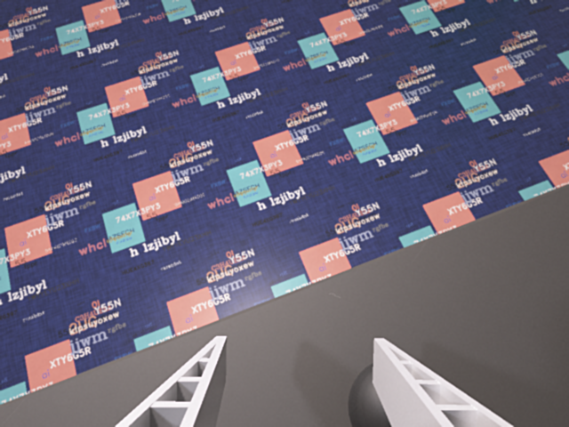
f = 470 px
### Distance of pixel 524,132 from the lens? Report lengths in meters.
Somewhere near 1.150 meters.

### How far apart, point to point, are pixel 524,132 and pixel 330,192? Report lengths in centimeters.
That's roughly 50.4 centimeters.

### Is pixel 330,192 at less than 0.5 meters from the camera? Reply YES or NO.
NO

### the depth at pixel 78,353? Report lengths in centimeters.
Somewhere near 97.6 centimeters.

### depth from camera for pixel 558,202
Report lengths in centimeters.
That's 25.3 centimeters.

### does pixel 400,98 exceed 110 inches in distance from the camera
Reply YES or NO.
NO

